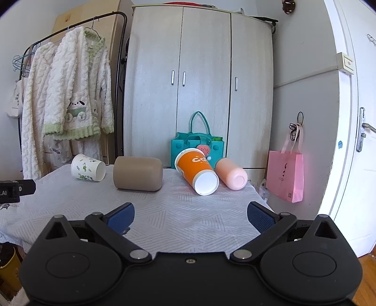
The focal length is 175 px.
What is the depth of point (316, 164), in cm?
69.9
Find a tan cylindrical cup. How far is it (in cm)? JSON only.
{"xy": [138, 173], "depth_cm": 36.1}
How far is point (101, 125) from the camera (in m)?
0.99
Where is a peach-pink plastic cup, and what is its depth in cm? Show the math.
Pixel: (231, 174)
Opposite edges: (223, 182), (238, 166)
Apparent span = sqrt((238 - 223)**2 + (182 - 166)**2) = 22 px
Physical span ~ 5.6 cm
Distance from the camera = focal length * physical span / apparent span = 175 * 5.6 / 22 = 44.5 cm
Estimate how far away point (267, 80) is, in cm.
109.3
